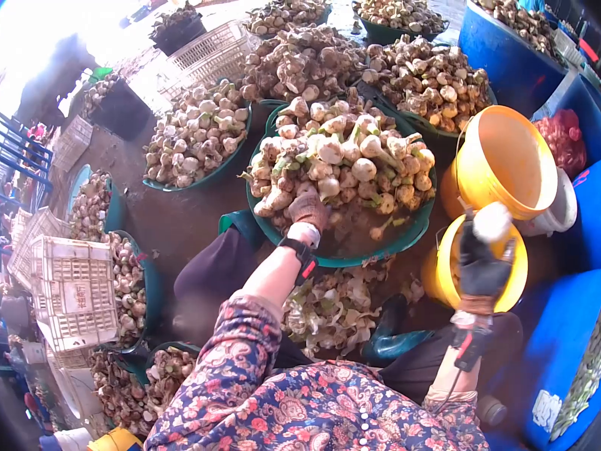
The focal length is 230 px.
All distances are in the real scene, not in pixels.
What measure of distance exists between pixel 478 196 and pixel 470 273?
0.281 meters

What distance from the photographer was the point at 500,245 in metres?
0.259

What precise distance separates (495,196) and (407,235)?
256 mm

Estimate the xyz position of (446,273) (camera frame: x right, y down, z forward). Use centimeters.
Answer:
(32.1, 10.4, 43.1)

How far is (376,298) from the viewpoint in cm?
70.6

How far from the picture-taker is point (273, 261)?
381mm

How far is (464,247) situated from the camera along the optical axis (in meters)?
0.302

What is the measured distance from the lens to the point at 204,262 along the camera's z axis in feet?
1.492

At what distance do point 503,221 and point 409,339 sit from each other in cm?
39.0

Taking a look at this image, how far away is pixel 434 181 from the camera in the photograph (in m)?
0.564

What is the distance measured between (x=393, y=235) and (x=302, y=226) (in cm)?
27.8

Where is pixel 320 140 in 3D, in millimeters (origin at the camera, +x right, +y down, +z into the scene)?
(48, -208, 541)

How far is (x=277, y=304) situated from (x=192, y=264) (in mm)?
217

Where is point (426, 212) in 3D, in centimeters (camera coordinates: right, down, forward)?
(34.0, -3.8, 56.1)

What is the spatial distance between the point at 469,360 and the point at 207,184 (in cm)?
106.8

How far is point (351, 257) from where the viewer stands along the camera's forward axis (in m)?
0.597

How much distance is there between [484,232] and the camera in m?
0.274

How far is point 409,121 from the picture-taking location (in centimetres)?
61.6

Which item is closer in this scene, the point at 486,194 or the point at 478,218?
the point at 478,218
